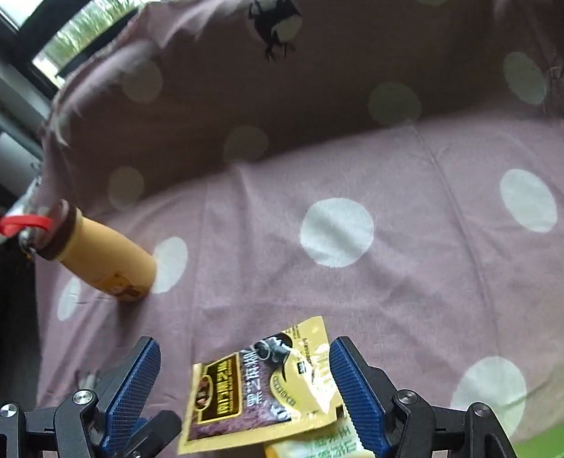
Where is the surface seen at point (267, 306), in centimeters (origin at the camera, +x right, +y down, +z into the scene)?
(-1.1, 6.4, 22.8)

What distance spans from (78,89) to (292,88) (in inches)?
14.27

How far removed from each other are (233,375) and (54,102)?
58.8 cm

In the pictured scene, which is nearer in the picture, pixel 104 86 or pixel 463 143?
pixel 463 143

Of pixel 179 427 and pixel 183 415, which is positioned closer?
pixel 179 427

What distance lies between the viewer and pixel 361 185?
262 mm

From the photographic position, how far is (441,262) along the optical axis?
0.197 m

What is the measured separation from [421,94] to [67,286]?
56.6 centimetres

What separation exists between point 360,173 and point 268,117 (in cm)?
14.8

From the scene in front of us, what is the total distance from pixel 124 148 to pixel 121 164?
0.096 feet

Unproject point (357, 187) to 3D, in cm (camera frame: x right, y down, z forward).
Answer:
(7.2, -4.0, 26.3)

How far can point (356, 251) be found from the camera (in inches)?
9.00

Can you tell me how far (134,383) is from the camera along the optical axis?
0.076m

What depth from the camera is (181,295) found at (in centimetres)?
26.7

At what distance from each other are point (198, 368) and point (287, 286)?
0.350 feet

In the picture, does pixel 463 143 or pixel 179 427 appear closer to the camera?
pixel 179 427

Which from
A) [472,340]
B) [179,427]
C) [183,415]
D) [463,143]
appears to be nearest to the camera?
[179,427]

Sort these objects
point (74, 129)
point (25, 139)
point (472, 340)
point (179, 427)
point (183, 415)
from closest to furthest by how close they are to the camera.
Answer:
point (179, 427) → point (472, 340) → point (183, 415) → point (74, 129) → point (25, 139)

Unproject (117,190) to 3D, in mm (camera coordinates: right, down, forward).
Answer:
(-255, -68, 390)

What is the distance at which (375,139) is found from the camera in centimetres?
28.9

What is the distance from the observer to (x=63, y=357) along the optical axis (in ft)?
0.879

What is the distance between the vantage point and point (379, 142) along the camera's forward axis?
0.933 feet

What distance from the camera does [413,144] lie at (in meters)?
0.266
